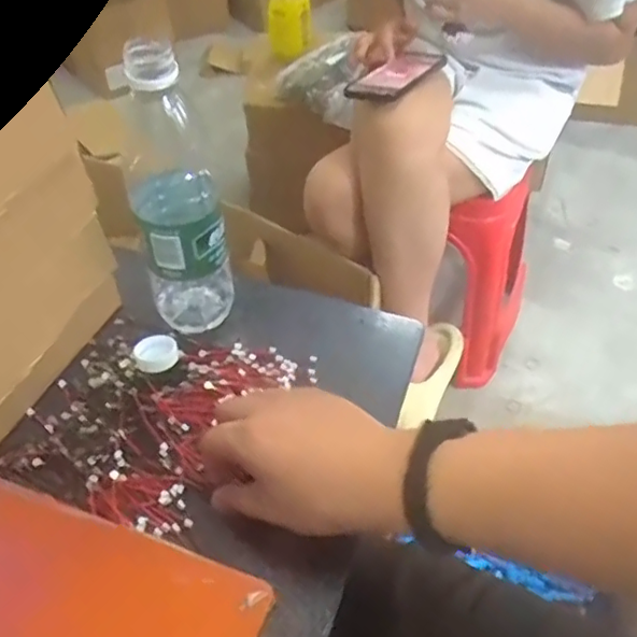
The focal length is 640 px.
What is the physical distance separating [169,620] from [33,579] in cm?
6.5

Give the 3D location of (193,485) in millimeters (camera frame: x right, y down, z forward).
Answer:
(-85, 114, 435)

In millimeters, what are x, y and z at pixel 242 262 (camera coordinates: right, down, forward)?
(-126, -94, 1064)

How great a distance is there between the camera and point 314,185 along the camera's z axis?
91.0 cm

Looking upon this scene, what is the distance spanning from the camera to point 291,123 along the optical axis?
1.372 m

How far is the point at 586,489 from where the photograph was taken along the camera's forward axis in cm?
31.5

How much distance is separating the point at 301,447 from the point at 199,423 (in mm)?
116

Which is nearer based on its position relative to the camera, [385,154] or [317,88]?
[385,154]

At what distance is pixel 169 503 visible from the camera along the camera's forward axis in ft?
1.387

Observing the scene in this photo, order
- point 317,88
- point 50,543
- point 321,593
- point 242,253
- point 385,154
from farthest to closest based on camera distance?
point 317,88, point 242,253, point 385,154, point 321,593, point 50,543

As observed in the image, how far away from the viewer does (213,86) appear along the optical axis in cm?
207.1

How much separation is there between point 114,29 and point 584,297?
1594mm

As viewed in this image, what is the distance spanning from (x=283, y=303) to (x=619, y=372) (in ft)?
2.467

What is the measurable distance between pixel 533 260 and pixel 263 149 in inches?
25.74

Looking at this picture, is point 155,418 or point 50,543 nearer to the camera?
point 50,543

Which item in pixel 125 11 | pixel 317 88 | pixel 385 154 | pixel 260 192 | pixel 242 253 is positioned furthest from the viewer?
pixel 125 11

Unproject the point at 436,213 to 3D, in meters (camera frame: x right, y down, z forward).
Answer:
(0.163, -0.145, 0.888)

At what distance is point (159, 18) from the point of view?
2074 mm

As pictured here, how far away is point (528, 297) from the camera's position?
4.551 feet

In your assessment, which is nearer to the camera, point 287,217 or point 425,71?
point 425,71

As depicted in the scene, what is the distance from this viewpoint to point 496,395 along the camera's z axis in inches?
50.59

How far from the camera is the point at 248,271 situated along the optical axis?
106.8cm

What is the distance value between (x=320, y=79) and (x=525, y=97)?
52.8 cm
